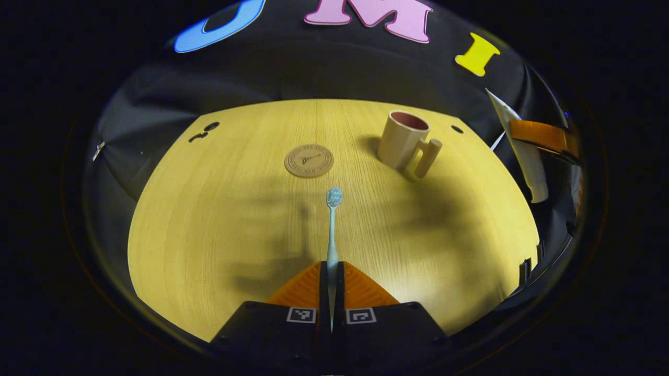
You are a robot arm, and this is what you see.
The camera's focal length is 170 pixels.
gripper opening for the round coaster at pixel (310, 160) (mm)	91
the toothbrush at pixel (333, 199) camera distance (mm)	174
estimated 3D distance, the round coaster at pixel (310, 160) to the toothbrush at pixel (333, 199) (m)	0.16
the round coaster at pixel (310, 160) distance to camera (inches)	12
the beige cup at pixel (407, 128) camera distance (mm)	226
